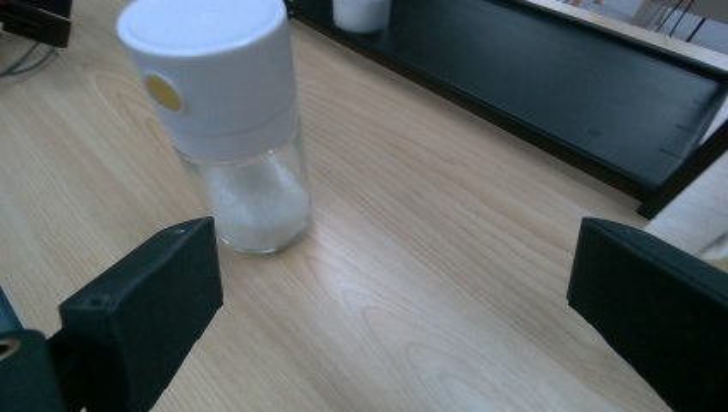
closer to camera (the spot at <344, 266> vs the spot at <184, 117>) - The spot at <184, 117>
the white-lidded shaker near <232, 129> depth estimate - 142 mm
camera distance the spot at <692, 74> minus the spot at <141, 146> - 61 mm
